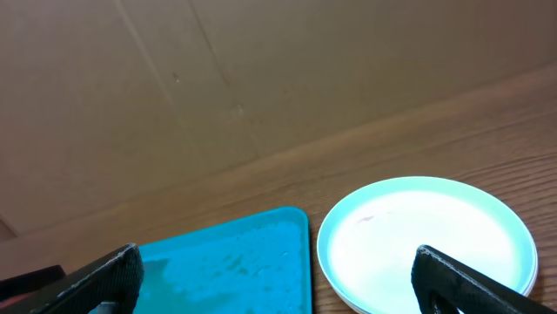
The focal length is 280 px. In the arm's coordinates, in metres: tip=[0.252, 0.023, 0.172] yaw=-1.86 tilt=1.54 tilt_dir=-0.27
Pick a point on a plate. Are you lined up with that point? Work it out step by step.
Plate: pixel (409, 212)
Going straight down, the gripper lands: below the image
Error right in the image ~ 0.093 m
Error up in the image ~ 0.197 m
Image right, in the arm's axes = (cos(yaw), sin(yaw)) = (cos(-1.86), sin(-1.86)) = (-0.285, -0.958)
Image up, in the arm's axes = (-sin(yaw), cos(yaw)) = (0.958, -0.285)
Move = error right * image right + error up * image up = 0.093 * (-0.285, -0.958) + 0.197 * (0.958, -0.285) = (0.162, -0.145) m
Goal = tip + move = (0.252, 0.023) + (0.162, -0.145) = (0.414, -0.122) m
Distance to move = sqrt(0.162**2 + (-0.145)**2) = 0.217 m
Lined up (within 0.02 m)? 0.217 >= 0.02, so no
